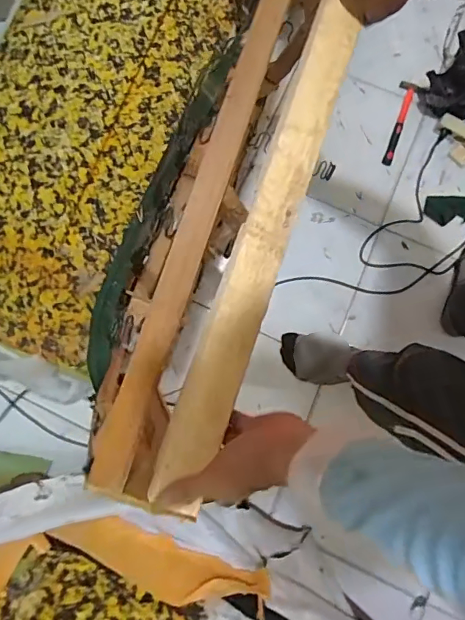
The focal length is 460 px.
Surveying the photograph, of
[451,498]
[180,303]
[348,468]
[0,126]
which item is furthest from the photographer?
[0,126]

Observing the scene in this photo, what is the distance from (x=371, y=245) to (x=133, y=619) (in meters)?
0.978

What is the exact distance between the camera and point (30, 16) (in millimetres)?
1029

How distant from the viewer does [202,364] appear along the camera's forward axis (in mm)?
530

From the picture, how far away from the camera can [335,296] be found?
122.9cm

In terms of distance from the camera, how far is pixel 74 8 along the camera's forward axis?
3.311ft

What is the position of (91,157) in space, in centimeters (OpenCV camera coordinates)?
(-33.4, -36.9, 102.5)

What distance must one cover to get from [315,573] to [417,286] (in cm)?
71.5

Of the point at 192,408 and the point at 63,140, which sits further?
the point at 63,140

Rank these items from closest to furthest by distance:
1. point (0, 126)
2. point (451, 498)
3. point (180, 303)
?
point (451, 498) < point (180, 303) < point (0, 126)

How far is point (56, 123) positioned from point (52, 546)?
2.964ft

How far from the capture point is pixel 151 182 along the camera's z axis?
1038mm

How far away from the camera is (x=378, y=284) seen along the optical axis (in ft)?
4.040

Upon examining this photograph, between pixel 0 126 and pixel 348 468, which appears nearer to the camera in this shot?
pixel 348 468

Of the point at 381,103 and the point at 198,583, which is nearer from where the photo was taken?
the point at 198,583

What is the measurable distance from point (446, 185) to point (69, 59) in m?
1.059

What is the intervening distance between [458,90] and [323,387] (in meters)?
0.854

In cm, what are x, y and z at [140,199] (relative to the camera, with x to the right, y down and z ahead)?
(-22.2, -27.2, 106.0)

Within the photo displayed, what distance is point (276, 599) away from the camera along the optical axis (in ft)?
3.549

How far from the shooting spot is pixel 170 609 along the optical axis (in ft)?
3.409

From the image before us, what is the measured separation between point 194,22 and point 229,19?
0.098 metres

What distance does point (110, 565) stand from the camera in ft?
3.419

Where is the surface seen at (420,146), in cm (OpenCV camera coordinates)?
(53.2, -47.1, 124.6)
